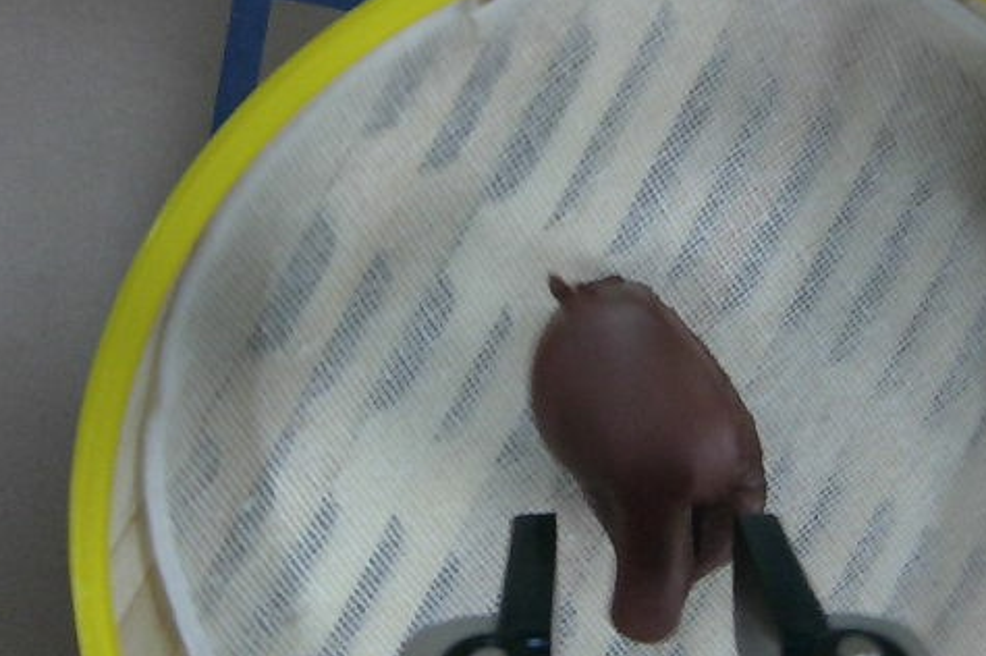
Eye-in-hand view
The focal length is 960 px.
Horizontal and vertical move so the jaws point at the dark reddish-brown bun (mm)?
Left: 0 millimetres, then up: 22 millimetres.
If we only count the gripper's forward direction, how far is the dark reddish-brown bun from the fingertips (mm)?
11 millimetres.
